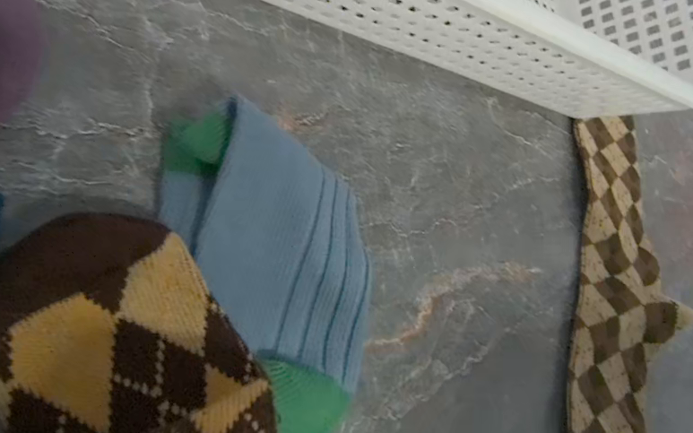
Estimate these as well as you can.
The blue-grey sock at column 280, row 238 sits 9.9 in from the camera.
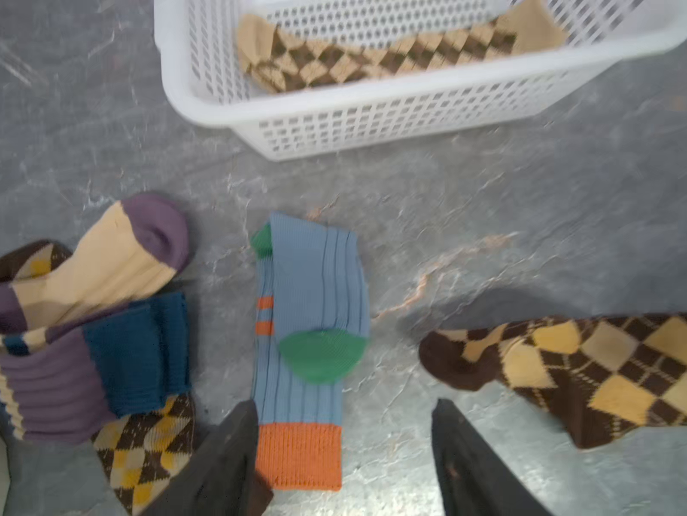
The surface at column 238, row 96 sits 10.0 in from the camera.
